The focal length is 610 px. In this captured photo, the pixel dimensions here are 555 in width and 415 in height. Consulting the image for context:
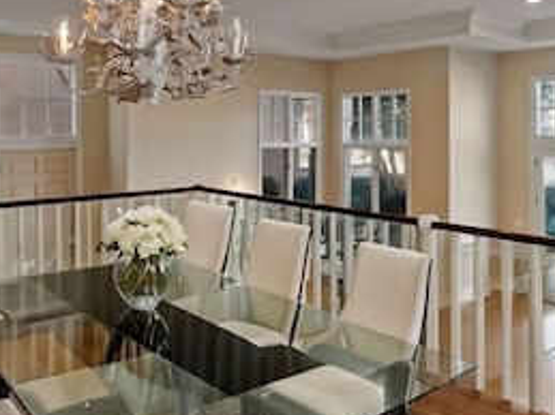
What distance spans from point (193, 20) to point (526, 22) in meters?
5.43

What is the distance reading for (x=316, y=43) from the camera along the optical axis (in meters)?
7.27

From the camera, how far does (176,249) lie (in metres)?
2.72

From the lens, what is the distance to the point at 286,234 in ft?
11.3

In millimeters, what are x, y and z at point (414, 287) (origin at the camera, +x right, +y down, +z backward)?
(571, 336, -2673)

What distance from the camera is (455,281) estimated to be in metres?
3.56

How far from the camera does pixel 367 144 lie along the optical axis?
804cm

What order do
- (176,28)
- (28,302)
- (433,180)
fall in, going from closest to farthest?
1. (176,28)
2. (28,302)
3. (433,180)

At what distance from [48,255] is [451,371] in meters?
4.81

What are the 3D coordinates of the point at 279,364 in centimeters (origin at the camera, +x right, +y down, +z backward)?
(0, 60, -236)

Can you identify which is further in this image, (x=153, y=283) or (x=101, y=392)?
(x=153, y=283)

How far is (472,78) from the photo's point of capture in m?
7.38

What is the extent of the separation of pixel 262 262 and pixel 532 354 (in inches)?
58.7

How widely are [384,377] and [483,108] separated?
603 centimetres

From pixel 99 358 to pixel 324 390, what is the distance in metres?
0.88

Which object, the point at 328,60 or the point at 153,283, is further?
the point at 328,60

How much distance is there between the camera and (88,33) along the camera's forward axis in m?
2.61

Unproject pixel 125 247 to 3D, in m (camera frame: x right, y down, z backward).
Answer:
(-0.67, 0.17, -2.61)

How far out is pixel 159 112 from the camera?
6.39 metres

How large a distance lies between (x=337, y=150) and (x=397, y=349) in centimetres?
601

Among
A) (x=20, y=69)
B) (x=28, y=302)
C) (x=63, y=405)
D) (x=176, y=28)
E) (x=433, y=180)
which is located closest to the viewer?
(x=63, y=405)

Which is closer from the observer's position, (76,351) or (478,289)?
(76,351)

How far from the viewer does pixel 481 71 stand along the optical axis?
7527mm
